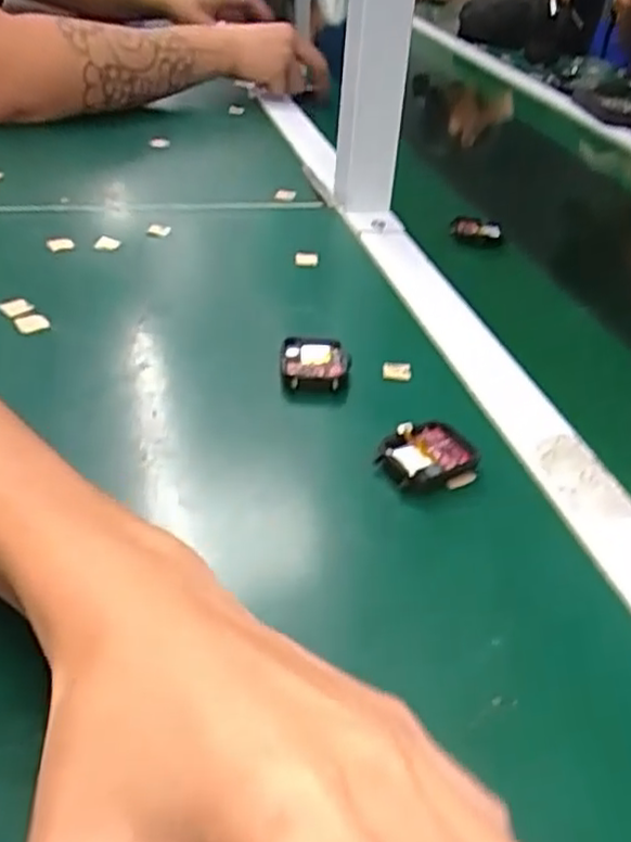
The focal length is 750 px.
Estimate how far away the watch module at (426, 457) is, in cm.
37.3
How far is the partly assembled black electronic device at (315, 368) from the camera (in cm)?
43.2
